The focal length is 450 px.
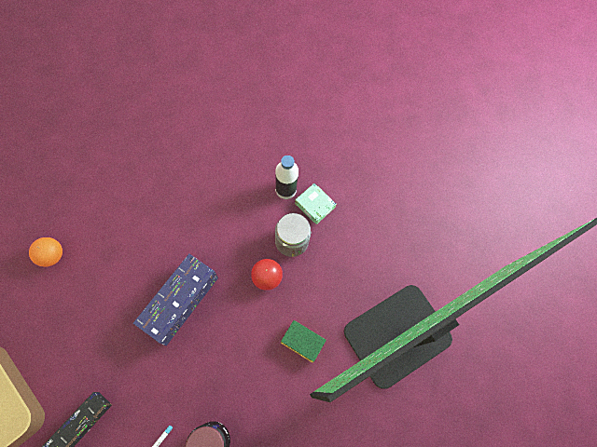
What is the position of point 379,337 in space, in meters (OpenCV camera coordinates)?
(0.189, 0.268, 1.063)

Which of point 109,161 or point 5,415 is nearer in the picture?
point 5,415

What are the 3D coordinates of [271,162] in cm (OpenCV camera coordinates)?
(-7.2, -16.4, 121.8)

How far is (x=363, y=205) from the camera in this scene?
118.8 centimetres

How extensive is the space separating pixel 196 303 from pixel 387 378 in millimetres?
473

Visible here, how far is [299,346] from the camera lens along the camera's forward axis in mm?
1019

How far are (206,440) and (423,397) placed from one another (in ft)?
1.609

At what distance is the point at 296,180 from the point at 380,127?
0.335 m

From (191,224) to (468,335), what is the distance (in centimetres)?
73.1

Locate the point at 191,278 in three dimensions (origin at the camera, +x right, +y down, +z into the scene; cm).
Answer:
(-24.3, 12.6, 102.9)

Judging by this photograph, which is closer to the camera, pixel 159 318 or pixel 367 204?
pixel 159 318

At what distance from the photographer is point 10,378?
0.952m

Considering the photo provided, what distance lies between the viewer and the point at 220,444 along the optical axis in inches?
34.26

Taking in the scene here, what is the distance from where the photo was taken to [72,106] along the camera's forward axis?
1246mm

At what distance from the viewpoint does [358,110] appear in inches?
50.74

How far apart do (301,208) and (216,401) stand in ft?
1.643

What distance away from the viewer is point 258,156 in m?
1.222

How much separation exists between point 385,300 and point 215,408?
1.522ft

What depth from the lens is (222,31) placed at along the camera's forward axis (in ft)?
4.466

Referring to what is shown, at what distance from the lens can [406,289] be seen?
1106 mm
